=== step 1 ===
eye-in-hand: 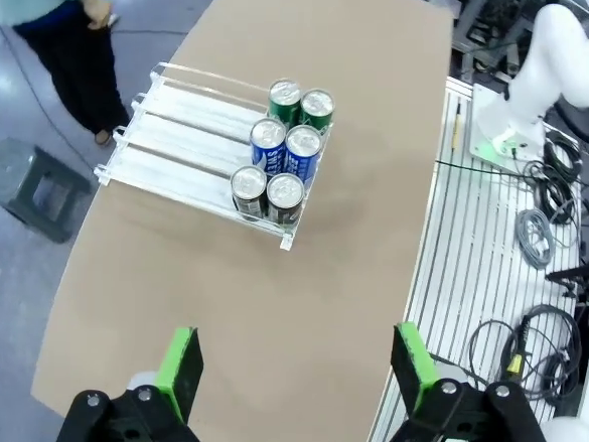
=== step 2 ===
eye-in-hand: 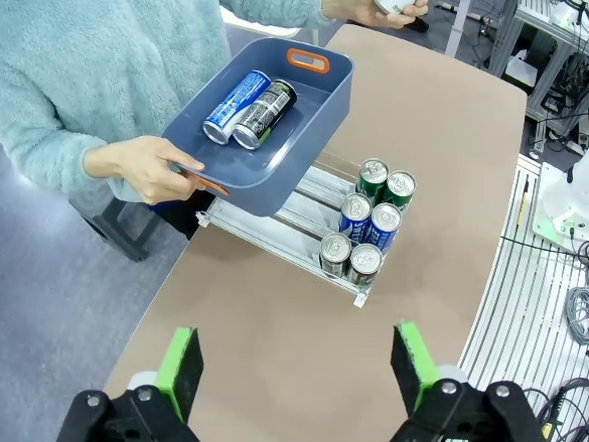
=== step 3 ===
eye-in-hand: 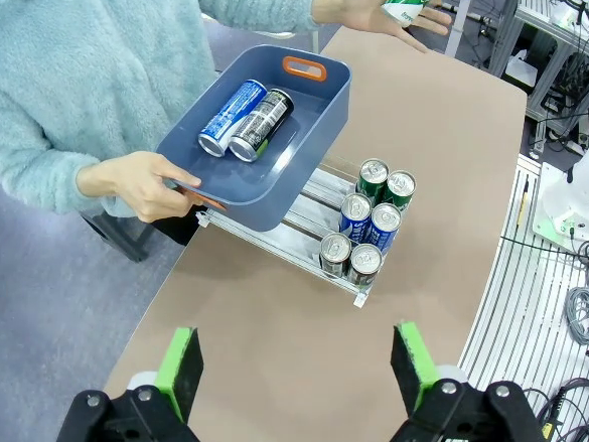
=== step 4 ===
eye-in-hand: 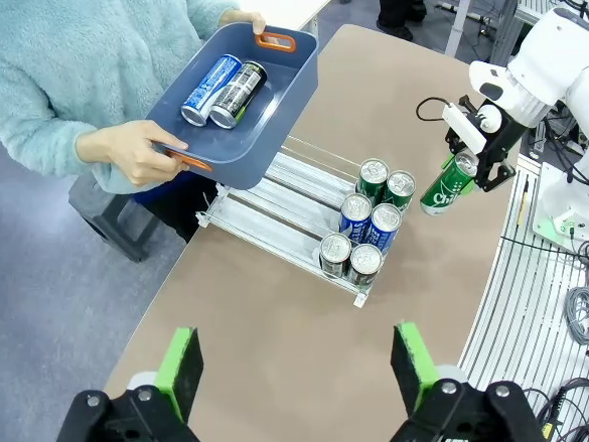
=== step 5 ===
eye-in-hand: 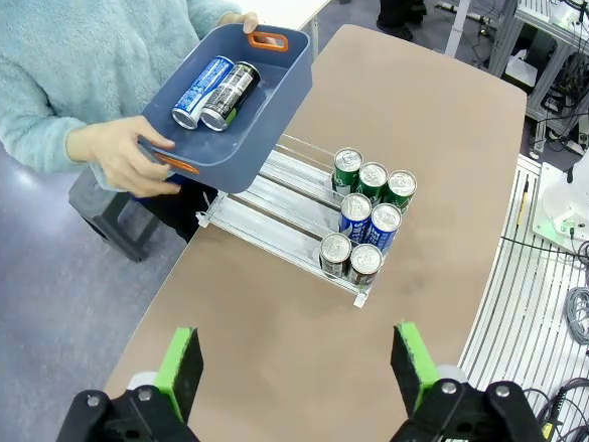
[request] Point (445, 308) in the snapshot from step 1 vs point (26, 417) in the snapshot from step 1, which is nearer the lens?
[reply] point (445, 308) in the snapshot from step 1
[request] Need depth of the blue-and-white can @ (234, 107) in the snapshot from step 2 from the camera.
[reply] ~53 cm
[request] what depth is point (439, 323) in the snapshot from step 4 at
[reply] ~64 cm
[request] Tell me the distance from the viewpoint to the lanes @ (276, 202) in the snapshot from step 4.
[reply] ~76 cm
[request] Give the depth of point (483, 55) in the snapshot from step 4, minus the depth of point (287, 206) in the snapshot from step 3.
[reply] 159 cm
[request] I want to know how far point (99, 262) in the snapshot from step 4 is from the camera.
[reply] ~171 cm
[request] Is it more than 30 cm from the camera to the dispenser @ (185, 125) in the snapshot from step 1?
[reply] yes
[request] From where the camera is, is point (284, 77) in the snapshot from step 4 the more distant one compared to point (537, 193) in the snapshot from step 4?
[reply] no
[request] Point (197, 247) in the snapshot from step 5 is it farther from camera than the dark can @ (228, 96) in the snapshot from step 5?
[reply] yes
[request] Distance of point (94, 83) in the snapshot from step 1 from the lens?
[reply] ~109 cm
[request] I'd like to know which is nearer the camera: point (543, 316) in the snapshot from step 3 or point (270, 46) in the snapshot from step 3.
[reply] point (270, 46) in the snapshot from step 3
